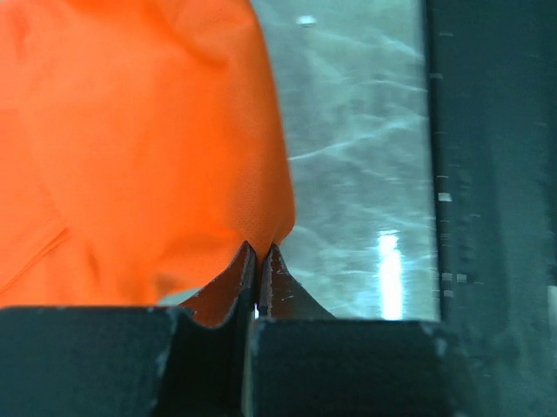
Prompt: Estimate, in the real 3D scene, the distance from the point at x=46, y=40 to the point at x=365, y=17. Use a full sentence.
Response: The distance separating the point at x=46, y=40 and the point at x=365, y=17 is roughly 21.7cm.

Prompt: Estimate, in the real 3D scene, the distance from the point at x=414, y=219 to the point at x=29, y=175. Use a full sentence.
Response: The distance separating the point at x=414, y=219 and the point at x=29, y=175 is roughly 26.9cm.

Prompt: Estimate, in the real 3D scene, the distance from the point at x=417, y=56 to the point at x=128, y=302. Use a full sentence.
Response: The distance separating the point at x=417, y=56 and the point at x=128, y=302 is roughly 25.5cm.

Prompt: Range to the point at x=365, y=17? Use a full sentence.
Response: The camera is separated from the point at x=365, y=17 by 22.3cm.

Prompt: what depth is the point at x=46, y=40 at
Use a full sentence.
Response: The distance from the camera to the point at x=46, y=40 comes out to 23.1cm.

